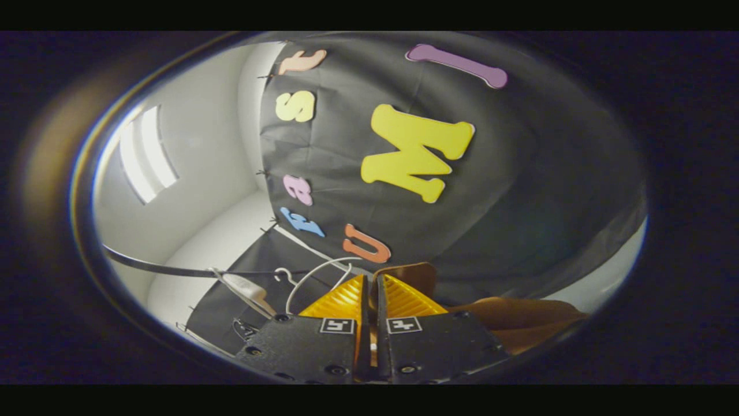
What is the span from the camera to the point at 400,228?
72.6 cm

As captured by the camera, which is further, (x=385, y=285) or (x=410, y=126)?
(x=410, y=126)

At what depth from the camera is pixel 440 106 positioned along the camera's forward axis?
0.315 m

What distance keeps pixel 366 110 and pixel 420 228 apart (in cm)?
53.6

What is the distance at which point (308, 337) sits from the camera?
0.179 feet

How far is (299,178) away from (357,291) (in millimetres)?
785

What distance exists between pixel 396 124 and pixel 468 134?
0.206 meters

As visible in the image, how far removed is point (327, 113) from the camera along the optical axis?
46.6cm

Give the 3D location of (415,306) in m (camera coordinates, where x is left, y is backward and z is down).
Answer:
(-0.028, -0.091, 0.058)

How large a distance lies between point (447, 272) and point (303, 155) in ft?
3.030

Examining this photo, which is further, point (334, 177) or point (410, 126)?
point (334, 177)

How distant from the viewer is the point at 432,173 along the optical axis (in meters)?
0.497

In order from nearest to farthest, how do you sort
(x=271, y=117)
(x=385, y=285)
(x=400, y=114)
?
1. (x=385, y=285)
2. (x=400, y=114)
3. (x=271, y=117)

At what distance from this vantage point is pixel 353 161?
0.589 metres

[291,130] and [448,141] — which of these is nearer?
[448,141]

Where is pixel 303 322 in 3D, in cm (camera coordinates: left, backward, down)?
(3.2, -6.6, 5.5)

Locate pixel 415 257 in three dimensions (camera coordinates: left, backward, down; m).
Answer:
(-0.218, -0.806, 0.192)

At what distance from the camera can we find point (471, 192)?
18.86 inches

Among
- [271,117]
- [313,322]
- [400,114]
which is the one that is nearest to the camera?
[313,322]

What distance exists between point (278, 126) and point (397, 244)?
837 mm

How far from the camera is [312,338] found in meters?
0.055

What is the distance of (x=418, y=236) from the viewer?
0.714 metres

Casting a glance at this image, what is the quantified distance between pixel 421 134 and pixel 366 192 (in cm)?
33.5
